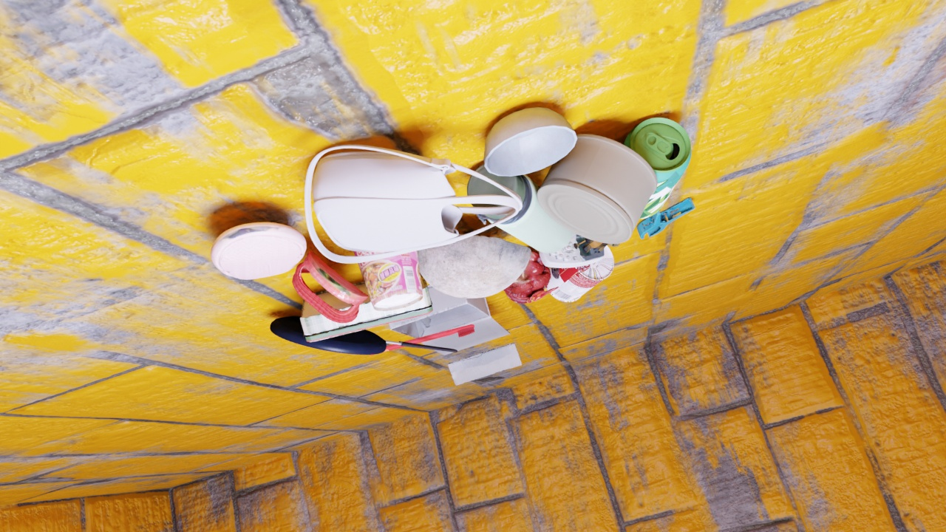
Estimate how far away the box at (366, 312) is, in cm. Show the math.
Endpoints: (299, 320), (428, 290)
Physical size: about 21.1 cm
Apparent size = sqrt((428 - 299)^2 + (320 - 290)^2) = 132 px
Focal length: about 680 px
Distance from the camera = focal length * physical size / apparent size = 680 * 21.1 / 132 = 108.7 cm
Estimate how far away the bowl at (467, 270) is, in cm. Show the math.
Endpoints: (424, 279), (531, 250)
Physical size: about 16.5 cm
Apparent size = sqrt((531 - 424)^2 + (279 - 250)^2) = 111 px
Distance from the camera = focal length * physical size / apparent size = 680 * 16.5 / 111 = 101.1 cm
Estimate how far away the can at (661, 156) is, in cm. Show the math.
Endpoints: (653, 117), (653, 214)
Physical size: about 12.7 cm
Apparent size = 214 - 117 = 97 px
Distance from the camera = focal length * physical size / apparent size = 680 * 12.7 / 97 = 89.0 cm
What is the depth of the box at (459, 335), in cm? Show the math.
Endpoints: (426, 288), (518, 366)
Physical size: about 24.9 cm
Apparent size = sqrt((518 - 426)^2 + (366 - 288)^2) = 121 px
Distance from the camera = focal length * physical size / apparent size = 680 * 24.9 / 121 = 139.9 cm
